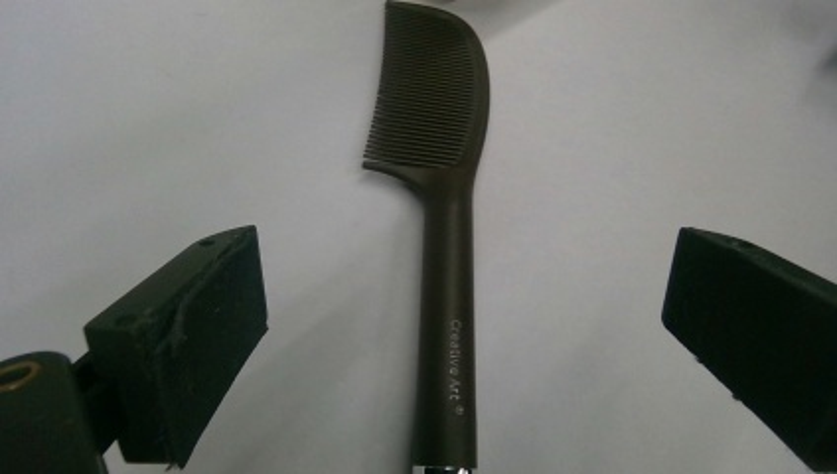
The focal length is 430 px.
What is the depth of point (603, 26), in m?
0.254
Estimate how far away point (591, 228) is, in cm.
19.2
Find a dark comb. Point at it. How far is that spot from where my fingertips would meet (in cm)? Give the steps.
Where the fingertips would meet: pixel (456, 244), depth: about 11.2 cm
Dark comb: pixel (431, 107), depth: about 18.9 cm
Forward = object depth - fingertip depth = 18.9 - 11.2 = 7.7 cm
Right of the fingertips: about -0.4 cm
Down from the fingertips: about -5.9 cm
Total distance = sqrt(forward^2 + right^2 + down^2) = sqrt(7.7^2 + (-0.4)^2 + (-5.9)^2) = 9.7 cm
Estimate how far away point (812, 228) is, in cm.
22.8
